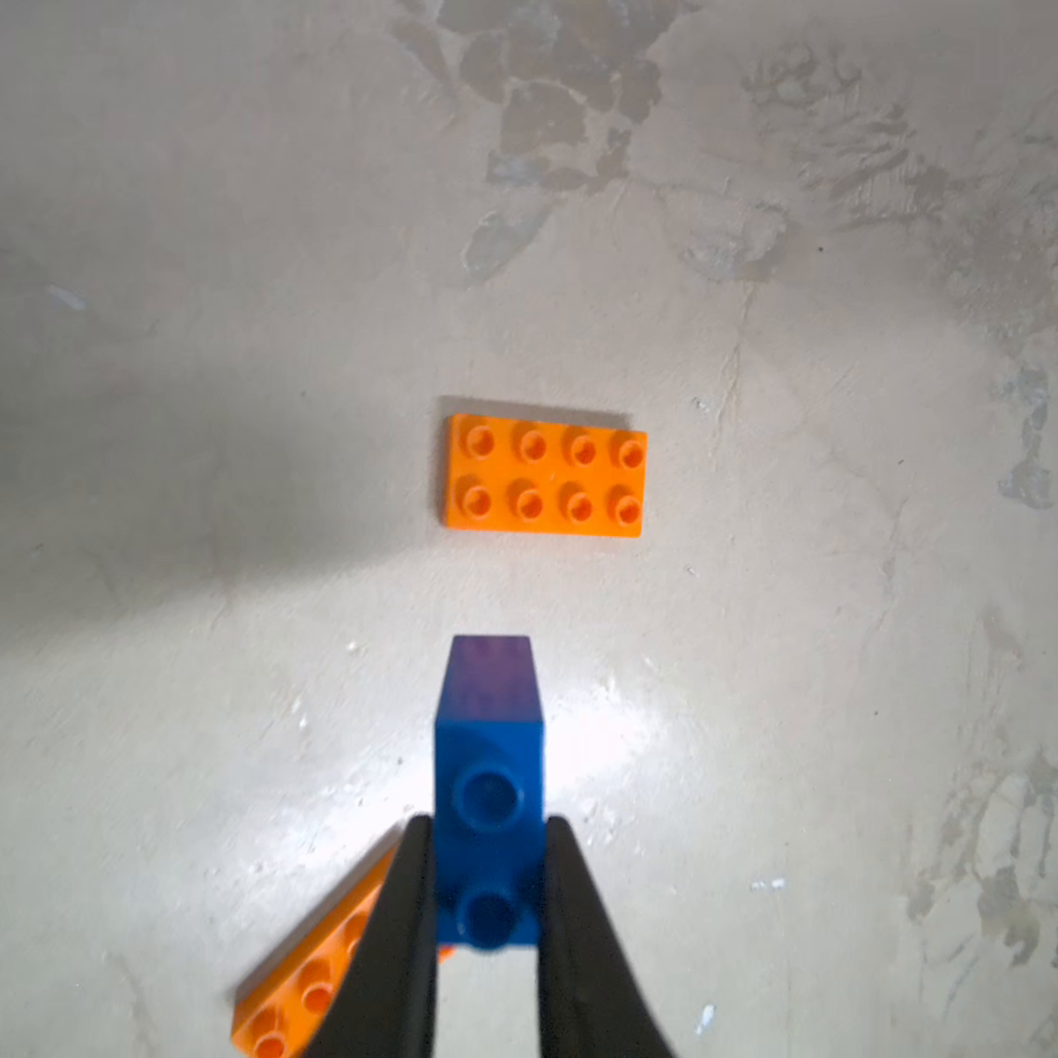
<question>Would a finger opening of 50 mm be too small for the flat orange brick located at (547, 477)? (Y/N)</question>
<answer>N</answer>
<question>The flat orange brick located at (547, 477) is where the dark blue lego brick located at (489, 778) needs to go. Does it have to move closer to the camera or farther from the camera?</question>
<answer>farther</answer>
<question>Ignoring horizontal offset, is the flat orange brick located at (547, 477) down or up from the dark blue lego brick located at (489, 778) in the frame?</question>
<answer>up</answer>
